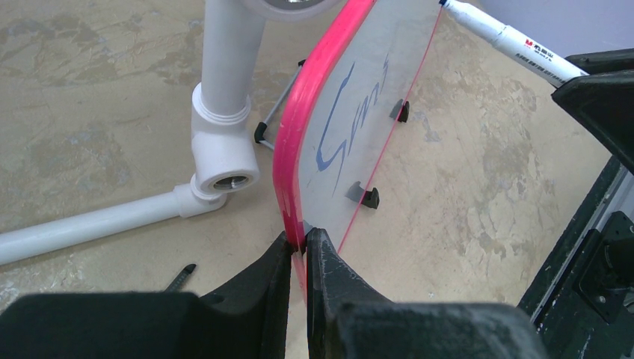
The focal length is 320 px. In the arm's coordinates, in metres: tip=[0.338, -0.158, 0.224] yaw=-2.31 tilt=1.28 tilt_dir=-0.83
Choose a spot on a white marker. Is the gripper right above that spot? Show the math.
White marker: pixel (511, 43)
Going straight down, the gripper lands at: (258, 285)
Offset right in the picture ≈ 0.072 m
Offset up in the picture ≈ 0.070 m
Picture right, in the arm's axes = (cos(yaw), sin(yaw)) = (cos(-2.31), sin(-2.31)) = (-0.674, -0.739)
Picture up, in the arm's axes = (-sin(yaw), cos(yaw)) = (0.739, -0.674)
Move = offset right · picture right + offset up · picture up = 0.072 · (-0.674, -0.739) + 0.070 · (0.739, -0.674) = (0.003, -0.100) m
New position = tip + move = (0.338, -0.158) + (0.003, -0.100) = (0.341, -0.258) m
Distance to move = √(0.003² + (-0.100)²) = 0.100 m
Lined up (within 0.02 m)? 0.100 ≥ 0.02, so no
